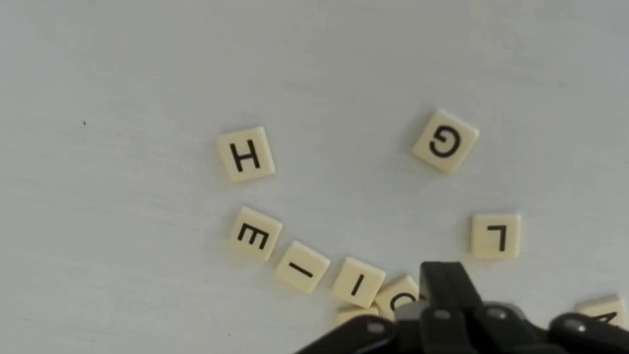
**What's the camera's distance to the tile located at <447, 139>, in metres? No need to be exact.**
0.18 m.

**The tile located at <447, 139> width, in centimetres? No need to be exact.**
Probably around 2 cm.

